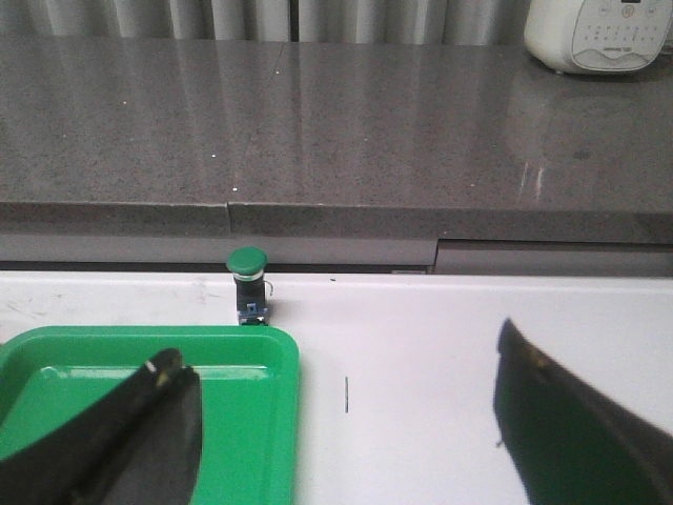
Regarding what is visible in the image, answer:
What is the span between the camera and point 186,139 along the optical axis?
66.6 centimetres

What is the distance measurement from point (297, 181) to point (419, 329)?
210 millimetres

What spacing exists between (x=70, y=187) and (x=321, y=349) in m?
0.321

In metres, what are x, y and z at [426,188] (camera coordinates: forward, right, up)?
(0.570, 0.102, 0.057)

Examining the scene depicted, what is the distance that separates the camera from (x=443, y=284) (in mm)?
581

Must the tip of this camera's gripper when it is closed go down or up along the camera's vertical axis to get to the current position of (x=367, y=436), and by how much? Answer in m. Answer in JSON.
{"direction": "down", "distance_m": 0.127}

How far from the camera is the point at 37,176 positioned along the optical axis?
57.9cm

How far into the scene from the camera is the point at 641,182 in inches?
23.10

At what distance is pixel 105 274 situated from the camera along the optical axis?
591mm

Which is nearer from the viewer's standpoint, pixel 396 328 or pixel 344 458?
pixel 344 458

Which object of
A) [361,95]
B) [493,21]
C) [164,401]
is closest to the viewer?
[164,401]

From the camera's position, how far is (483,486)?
1.281 ft

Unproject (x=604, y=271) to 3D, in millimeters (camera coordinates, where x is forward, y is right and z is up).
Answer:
(596, 309, -36)

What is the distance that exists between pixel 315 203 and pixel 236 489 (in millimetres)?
277

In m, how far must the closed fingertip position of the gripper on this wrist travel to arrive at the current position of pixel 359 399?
0.353

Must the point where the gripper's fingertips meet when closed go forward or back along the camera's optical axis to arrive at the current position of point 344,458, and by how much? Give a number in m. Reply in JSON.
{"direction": "forward", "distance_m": 0.291}

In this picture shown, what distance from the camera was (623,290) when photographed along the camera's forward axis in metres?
0.574

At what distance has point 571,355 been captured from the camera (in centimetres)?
49.7

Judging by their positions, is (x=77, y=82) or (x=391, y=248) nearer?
(x=391, y=248)

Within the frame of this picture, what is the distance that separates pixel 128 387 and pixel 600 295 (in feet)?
1.893

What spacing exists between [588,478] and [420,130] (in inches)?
25.83

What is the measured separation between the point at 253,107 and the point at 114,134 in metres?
0.198

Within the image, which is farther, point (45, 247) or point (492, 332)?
point (45, 247)

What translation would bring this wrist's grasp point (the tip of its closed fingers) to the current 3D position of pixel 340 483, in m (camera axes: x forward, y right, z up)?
(0.275, 0.002, -0.150)

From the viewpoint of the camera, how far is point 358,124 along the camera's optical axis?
2.358ft

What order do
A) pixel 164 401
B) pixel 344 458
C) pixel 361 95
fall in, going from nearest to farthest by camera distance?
pixel 164 401 < pixel 344 458 < pixel 361 95

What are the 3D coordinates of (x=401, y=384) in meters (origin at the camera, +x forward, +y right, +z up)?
(0.466, 0.061, -0.129)
